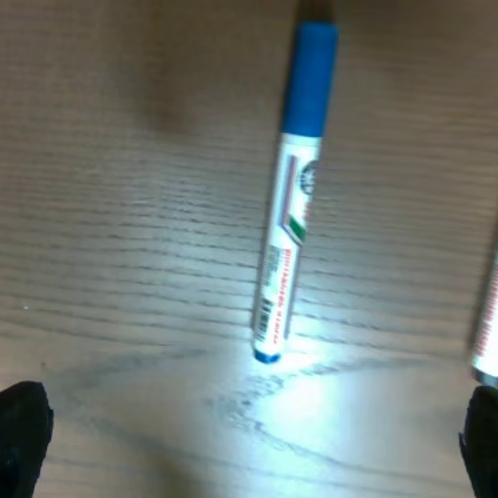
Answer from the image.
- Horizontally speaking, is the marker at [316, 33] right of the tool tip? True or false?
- true
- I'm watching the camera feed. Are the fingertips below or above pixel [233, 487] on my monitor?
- above
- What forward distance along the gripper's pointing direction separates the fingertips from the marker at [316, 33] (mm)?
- around 105 millimeters
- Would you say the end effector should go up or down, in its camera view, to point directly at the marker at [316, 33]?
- up
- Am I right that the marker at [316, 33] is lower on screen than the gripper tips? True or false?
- false
